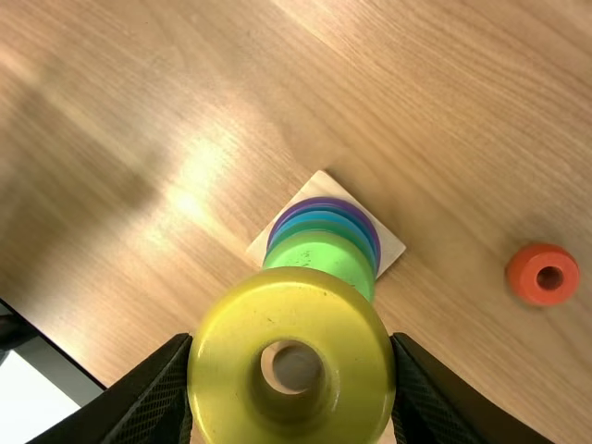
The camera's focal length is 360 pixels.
How far from the camera would you say pixel (80, 53) is?
Roughly 282 millimeters.

Could you tell me how far apart pixel (531, 262) and pixel (142, 154) really are?
Roughly 298 millimeters.

Checking: how far is pixel (183, 187) from my camera right now?
Roughly 286 millimeters.

If I'm looking through this camera, how far away is pixel (142, 154)?
Roughly 287 millimeters.

